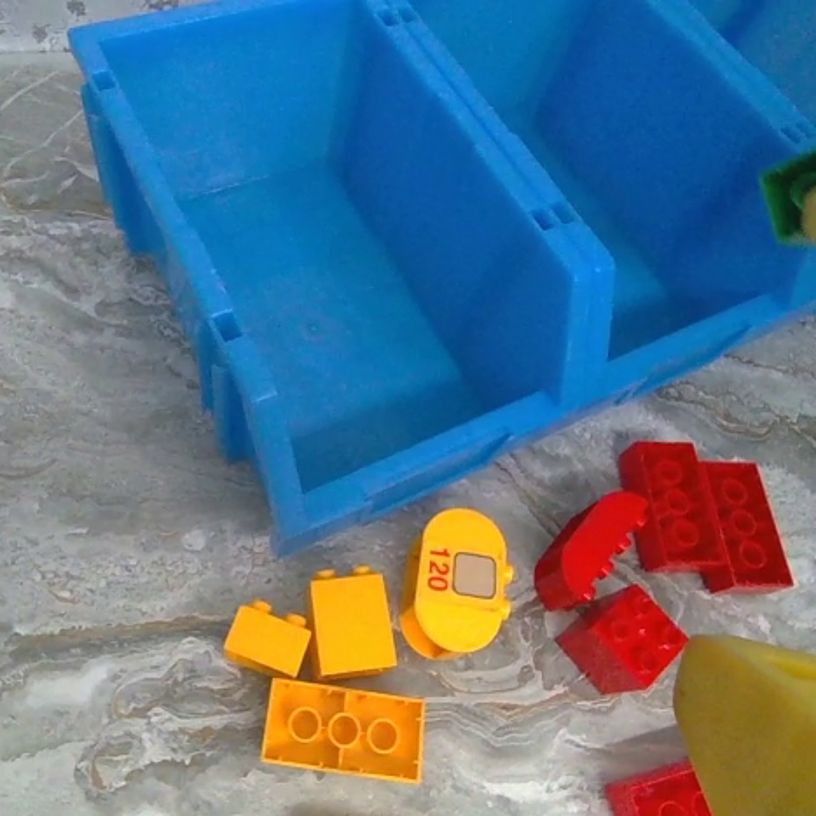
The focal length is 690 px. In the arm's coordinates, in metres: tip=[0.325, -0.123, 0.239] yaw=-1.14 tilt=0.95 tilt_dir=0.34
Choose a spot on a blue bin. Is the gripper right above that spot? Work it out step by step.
Blue bin: at (444, 228)
Going straight down, the gripper lands at: (264, 750)
Gap right in the image: about 0.078 m
Gap up in the image: about 0.235 m
Image right, in the arm's axes = (cos(yaw), sin(yaw)) = (cos(-1.14), sin(-1.14)) = (0.418, -0.909)
Image up, in the arm's axes = (-sin(yaw), cos(yaw)) = (0.909, 0.418)
Move = gap right * image right + gap up * image up = 0.078 * (0.418, -0.909) + 0.235 * (0.909, 0.418) = (0.246, 0.027) m
Target = tip + move = (0.325, -0.123) + (0.246, 0.027) = (0.571, -0.096) m
Distance to move = sqrt(0.246^2 + 0.027^2) = 0.247 m
Lined up (within 0.02 m)? 0.247 >= 0.02, so no
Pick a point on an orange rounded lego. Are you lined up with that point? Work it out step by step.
Orange rounded lego: at (456, 607)
Going straight down, the gripper lands at: (264, 750)
Gap right in the image: about 0.080 m
Gap up in the image: about 0.056 m
Image right, in the arm's axes = (cos(yaw), sin(yaw)) = (cos(-1.14), sin(-1.14)) = (0.418, -0.909)
Image up, in the arm's axes = (-sin(yaw), cos(yaw)) = (0.909, 0.418)
Move = gap right * image right + gap up * image up = 0.080 * (0.418, -0.909) + 0.056 * (0.909, 0.418) = (0.084, -0.049) m
Target = tip + move = (0.325, -0.123) + (0.084, -0.049) = (0.409, -0.172) m
Distance to move = sqrt(0.084^2 + (-0.049)^2) = 0.097 m
Lined up (within 0.02 m)? 0.097 >= 0.02, so no
